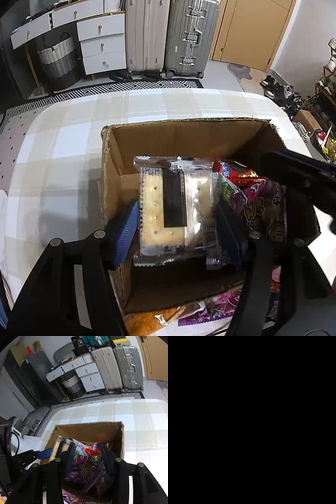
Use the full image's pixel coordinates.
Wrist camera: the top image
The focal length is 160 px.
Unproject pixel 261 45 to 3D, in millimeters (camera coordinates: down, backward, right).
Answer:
(-1702, -1403, 1273)

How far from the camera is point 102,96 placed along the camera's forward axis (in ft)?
1.070

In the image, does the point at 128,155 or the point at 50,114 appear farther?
the point at 50,114

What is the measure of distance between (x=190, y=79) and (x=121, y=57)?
0.658 meters

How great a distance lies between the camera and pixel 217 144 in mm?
190

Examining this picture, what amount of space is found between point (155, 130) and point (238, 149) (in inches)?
4.80

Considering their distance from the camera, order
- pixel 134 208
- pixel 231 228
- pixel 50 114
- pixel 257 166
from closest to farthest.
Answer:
1. pixel 231 228
2. pixel 134 208
3. pixel 257 166
4. pixel 50 114

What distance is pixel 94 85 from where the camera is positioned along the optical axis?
119.0cm

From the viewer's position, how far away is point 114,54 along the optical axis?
3.312 ft

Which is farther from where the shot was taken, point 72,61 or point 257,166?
point 72,61

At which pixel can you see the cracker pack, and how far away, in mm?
(174, 204), 115 mm

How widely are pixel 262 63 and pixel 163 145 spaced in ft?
8.436

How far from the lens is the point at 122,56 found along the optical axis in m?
1.037

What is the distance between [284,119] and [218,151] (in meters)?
0.331

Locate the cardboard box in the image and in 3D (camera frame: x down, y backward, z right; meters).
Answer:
(182, 137), at (-0.033, -0.169, 0.015)

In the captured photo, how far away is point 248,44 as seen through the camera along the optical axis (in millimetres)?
1419

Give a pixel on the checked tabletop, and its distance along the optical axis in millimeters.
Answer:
(66, 144), 253 millimeters

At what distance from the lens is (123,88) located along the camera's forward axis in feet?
3.807

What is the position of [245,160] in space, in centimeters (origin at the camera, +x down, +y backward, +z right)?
(-1.1, -22.1, 11.8)

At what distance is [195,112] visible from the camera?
0.323 metres
